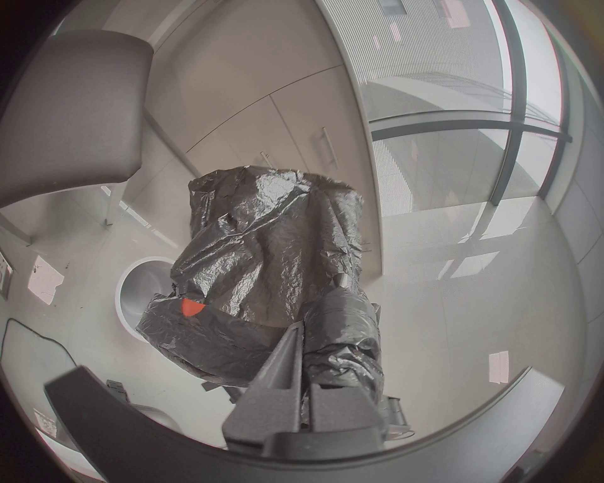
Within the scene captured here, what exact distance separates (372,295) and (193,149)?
4.370ft

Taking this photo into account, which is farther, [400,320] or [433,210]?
[433,210]

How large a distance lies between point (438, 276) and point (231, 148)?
1425 millimetres

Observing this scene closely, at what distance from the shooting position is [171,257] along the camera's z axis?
57.1cm

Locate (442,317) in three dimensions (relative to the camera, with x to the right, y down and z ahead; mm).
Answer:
(902, 483, 779)

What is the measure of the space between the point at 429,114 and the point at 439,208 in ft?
2.739

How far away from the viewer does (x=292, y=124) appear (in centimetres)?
43.4

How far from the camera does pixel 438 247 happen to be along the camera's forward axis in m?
1.035

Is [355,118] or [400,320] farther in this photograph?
[400,320]

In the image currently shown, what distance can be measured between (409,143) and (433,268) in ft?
2.835

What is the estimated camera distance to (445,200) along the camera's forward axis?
1.075 m

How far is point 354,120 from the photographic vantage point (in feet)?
1.299

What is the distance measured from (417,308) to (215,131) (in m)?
1.419

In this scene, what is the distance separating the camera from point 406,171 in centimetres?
93.0

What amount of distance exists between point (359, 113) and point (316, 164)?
221mm

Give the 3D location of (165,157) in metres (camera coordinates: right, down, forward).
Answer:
(-0.618, -0.384, 0.552)

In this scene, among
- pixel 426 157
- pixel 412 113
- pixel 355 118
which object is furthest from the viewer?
pixel 426 157

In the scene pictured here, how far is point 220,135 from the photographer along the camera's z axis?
47.7 centimetres

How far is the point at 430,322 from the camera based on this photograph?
80.1cm

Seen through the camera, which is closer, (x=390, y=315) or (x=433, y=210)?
(x=390, y=315)

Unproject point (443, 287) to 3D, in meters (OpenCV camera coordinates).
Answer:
(0.972, 0.312, 0.871)

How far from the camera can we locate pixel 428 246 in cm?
108.0

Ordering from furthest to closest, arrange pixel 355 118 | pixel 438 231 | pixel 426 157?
pixel 438 231
pixel 426 157
pixel 355 118
